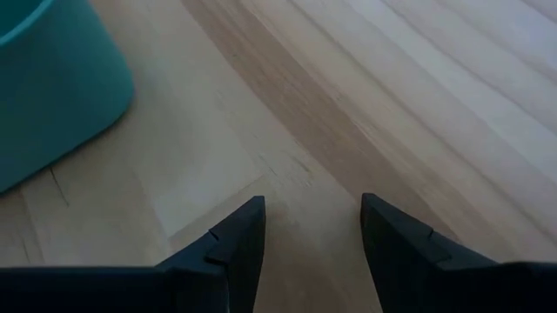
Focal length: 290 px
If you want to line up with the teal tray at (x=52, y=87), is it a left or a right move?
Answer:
Left.
